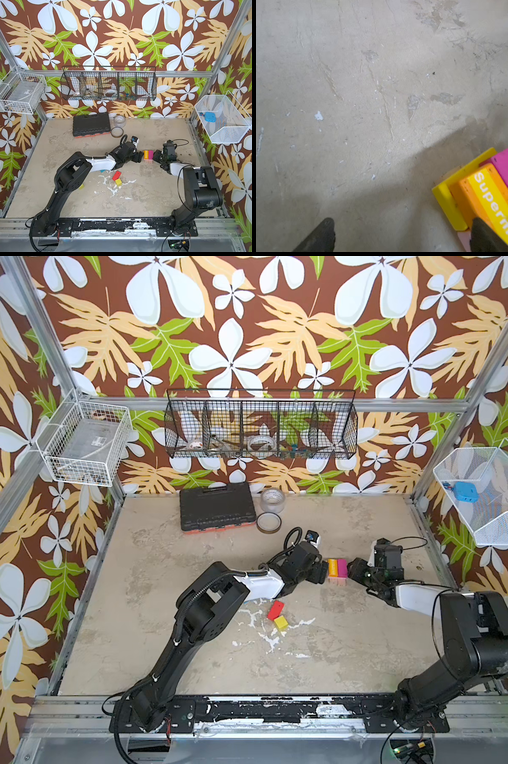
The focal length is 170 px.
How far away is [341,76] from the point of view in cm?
17.6

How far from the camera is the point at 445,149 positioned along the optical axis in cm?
15.3

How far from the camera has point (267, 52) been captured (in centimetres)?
17.9

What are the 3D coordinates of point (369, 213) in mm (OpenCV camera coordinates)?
(-8, 58, 123)

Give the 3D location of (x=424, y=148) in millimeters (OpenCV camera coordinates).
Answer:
(38, 19, 151)

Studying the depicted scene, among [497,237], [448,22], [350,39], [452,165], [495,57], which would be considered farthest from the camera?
[448,22]

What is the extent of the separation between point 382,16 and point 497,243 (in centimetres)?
24.6

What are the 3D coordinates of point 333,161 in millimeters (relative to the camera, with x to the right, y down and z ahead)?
(-36, 26, 138)

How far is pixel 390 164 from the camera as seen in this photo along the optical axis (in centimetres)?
14.1

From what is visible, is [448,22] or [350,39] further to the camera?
[448,22]

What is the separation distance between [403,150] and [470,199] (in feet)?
0.220

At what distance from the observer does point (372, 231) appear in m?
0.118

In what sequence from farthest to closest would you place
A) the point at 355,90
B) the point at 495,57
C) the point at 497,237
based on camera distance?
the point at 495,57 → the point at 355,90 → the point at 497,237

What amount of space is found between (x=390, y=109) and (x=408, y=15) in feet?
0.487

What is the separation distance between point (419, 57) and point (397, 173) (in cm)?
13.4

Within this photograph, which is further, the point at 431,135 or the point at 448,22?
the point at 448,22

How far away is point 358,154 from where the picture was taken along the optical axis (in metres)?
0.142

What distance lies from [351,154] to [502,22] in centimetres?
31.3

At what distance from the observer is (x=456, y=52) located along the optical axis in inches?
8.52

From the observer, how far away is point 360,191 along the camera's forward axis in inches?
5.11

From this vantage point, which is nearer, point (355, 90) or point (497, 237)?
point (497, 237)

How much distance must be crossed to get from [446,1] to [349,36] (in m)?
0.180

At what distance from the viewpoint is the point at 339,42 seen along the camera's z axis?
197 millimetres
